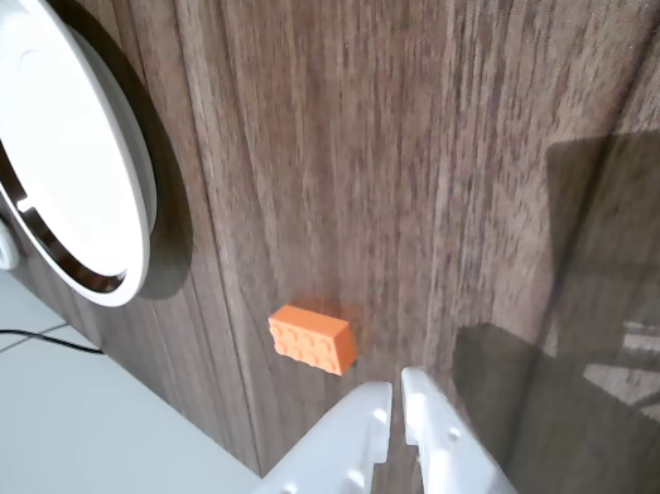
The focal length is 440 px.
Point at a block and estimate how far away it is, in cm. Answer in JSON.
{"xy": [317, 340], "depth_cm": 16.9}
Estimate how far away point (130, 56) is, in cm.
18.8
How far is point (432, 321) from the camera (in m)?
0.144
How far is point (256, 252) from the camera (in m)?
0.191
